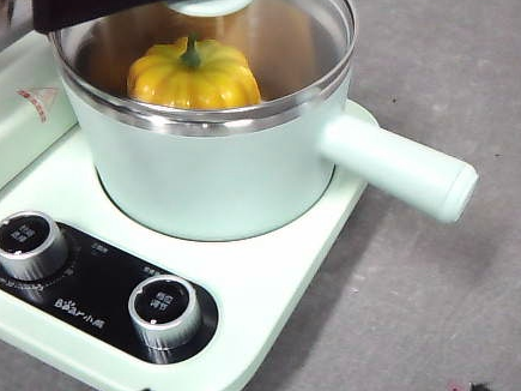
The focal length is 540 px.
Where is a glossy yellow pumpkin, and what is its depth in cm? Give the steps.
Pixel: (188, 73)
Edge pixels: (129, 71), (250, 71)
Size in pixels = 250 - 129 = 121 px
Physical size ≈ 7.2 cm
Distance = focal length · physical size / size in pixels = 540 · 7.2 / 121 = 32.1 cm
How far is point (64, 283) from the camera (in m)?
0.291
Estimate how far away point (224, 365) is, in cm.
27.1
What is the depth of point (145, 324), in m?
0.259
